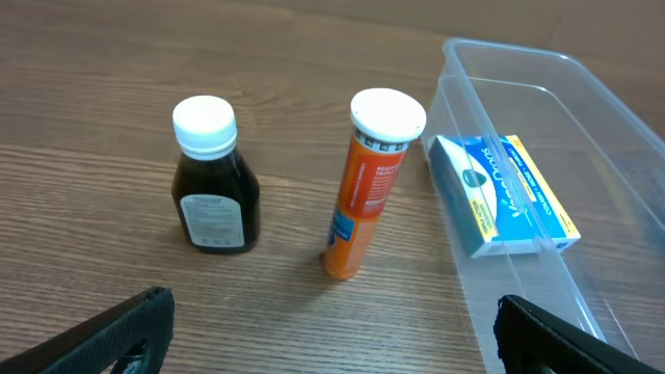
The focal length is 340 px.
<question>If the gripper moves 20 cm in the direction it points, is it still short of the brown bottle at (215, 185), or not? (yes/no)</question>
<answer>no</answer>
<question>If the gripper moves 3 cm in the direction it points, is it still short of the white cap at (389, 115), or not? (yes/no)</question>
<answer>yes</answer>
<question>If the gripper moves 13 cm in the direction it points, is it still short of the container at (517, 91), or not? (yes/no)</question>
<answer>yes</answer>
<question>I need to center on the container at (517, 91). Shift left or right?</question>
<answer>right</answer>
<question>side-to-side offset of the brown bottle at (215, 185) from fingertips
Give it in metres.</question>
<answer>0.064 m to the left</answer>
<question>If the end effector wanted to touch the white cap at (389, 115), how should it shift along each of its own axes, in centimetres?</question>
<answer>2.4 cm to the right, 3.6 cm up, 7.3 cm forward</answer>
